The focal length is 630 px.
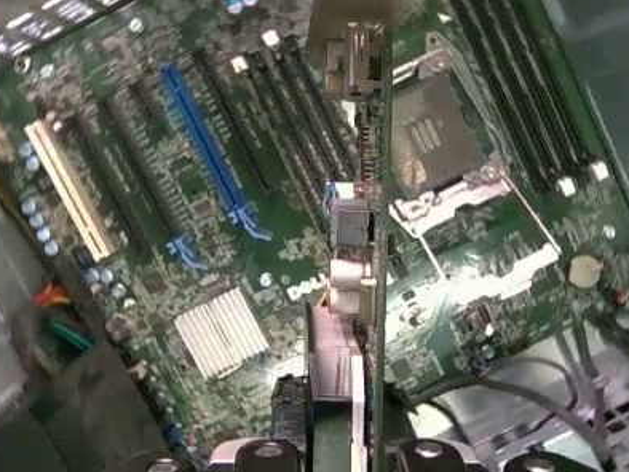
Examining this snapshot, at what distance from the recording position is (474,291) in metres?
0.325

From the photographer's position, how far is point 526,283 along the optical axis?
31.8 cm

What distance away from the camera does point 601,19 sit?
0.301 metres

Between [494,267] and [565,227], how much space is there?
48mm

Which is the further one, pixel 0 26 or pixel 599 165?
pixel 599 165

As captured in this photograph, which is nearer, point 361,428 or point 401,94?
point 361,428

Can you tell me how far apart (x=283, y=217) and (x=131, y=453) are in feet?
0.493

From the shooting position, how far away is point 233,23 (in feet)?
1.151

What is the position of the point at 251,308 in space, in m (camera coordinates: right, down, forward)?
(-0.037, 0.043, 0.374)

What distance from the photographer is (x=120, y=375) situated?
0.348 m

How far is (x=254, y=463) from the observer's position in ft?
0.334

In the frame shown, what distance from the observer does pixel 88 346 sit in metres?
0.357

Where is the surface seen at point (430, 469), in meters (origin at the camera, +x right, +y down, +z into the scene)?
(0.019, 0.037, 0.102)

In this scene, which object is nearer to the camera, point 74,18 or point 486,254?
point 74,18

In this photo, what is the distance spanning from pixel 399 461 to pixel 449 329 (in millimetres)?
280

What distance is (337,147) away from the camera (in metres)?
0.359

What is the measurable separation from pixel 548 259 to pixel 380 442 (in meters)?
0.230

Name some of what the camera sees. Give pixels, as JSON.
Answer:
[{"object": "gpu", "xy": [350, 348]}]
